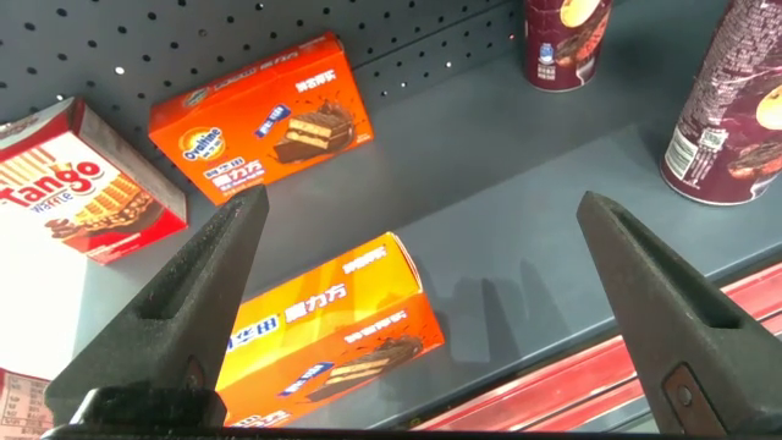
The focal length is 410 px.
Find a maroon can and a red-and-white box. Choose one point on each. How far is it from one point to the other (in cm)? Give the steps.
Maroon can: pixel (566, 23), depth ≈ 33.4 cm
Red-and-white box: pixel (80, 183), depth ≈ 33.3 cm
Gap in the image plane ≈ 42.7 cm
Depth gap = 33.4 - 33.3 = 0.1 cm
Distance = sqrt(gap in the image plane^2 + depth gap^2) = sqrt(42.7^2 + 0.1^2) = 42.7 cm
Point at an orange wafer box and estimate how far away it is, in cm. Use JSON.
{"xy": [340, 324], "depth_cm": 19.8}
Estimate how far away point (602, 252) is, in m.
0.11
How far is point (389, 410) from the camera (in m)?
0.27
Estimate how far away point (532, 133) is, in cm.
37.6
